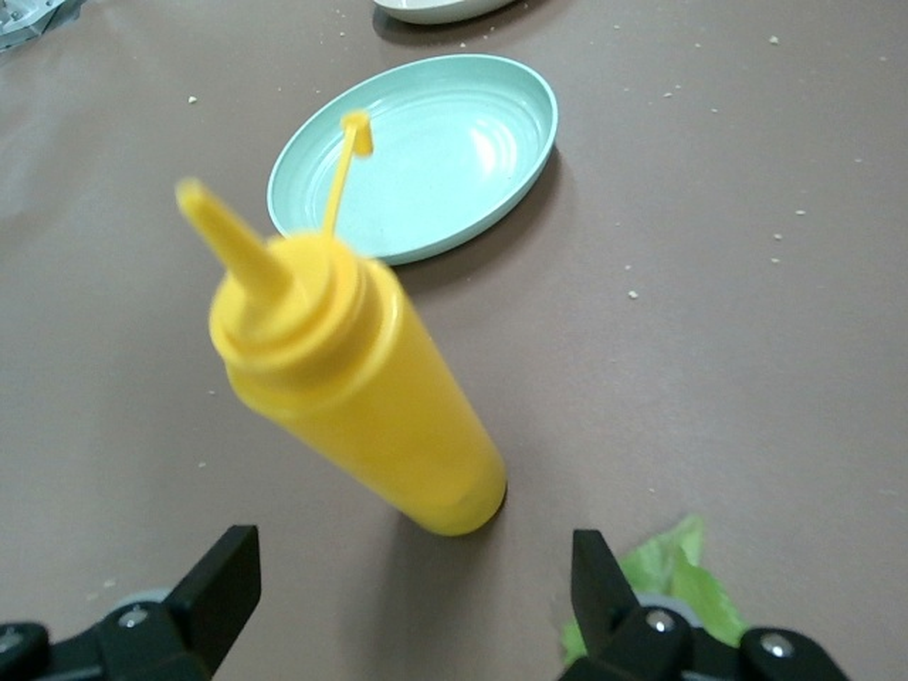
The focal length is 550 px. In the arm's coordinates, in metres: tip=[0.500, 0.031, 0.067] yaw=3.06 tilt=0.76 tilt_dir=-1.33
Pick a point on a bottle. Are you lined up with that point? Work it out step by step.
Bottle: at (371, 399)
Spot straight below the gripper: (480, 585)
Offset right in the image ≈ 0.004 m
Offset up in the image ≈ 0.021 m
Image right, in the arm's axes = (cos(yaw), sin(yaw)) = (cos(3.06), sin(3.06)) = (-0.997, 0.082)
Image up, in the arm's axes = (-sin(yaw), cos(yaw)) = (-0.082, -0.997)
Move = offset right · image right + offset up · image up = 0.004 · (-0.997, 0.082) + 0.021 · (-0.082, -0.997) = (-0.006, -0.021) m
New position = tip + move = (0.500, 0.031) + (-0.006, -0.021) = (0.494, 0.010) m
Distance to move = √((-0.006)² + (-0.021)²) = 0.022 m
Lined up (within 0.02 m)? 0.022 ≥ 0.02, so no
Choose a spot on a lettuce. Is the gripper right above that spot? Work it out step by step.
Lettuce: at (681, 582)
Spot straight below the gripper: (480, 585)
Offset right in the image ≈ 0.075 m
Offset up in the image ≈ -0.006 m
Image right, in the arm's axes = (cos(yaw), sin(yaw)) = (cos(3.06), sin(3.06)) = (-0.997, 0.082)
Image up, in the arm's axes = (-sin(yaw), cos(yaw)) = (-0.082, -0.997)
Move = offset right · image right + offset up · image up = 0.075 · (-0.997, 0.082) + (-0.006) · (-0.082, -0.997) = (-0.074, 0.012) m
New position = tip + move = (0.500, 0.031) + (-0.074, 0.012) = (0.426, 0.043) m
Distance to move = √((-0.074)² + 0.012²) = 0.075 m
Lined up (within 0.02 m)? 0.075 ≥ 0.02, so no
